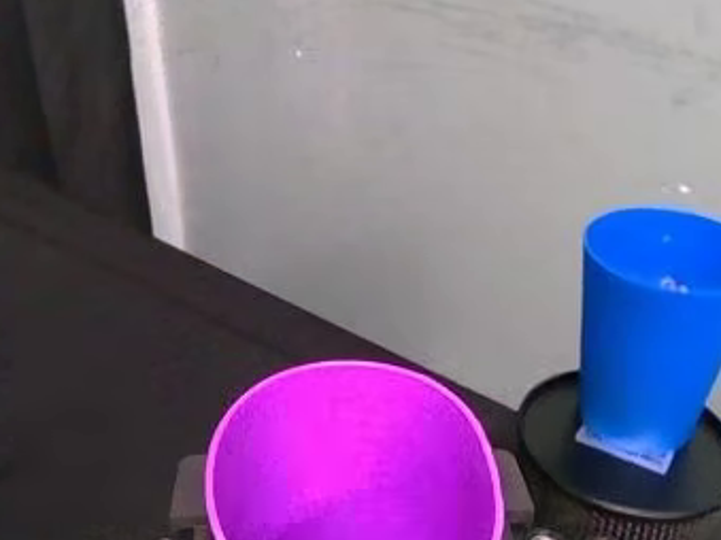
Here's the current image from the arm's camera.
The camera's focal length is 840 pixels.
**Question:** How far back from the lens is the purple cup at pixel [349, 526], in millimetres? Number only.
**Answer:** 179

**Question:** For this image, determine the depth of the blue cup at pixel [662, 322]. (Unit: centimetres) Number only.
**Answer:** 30.0

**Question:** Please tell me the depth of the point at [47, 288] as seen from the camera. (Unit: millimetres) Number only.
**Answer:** 601

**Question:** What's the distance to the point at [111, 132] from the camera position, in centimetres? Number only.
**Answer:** 96.3

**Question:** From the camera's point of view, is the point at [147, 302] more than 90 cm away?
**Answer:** No.

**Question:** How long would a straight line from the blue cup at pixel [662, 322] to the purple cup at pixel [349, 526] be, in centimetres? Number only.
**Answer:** 16.5

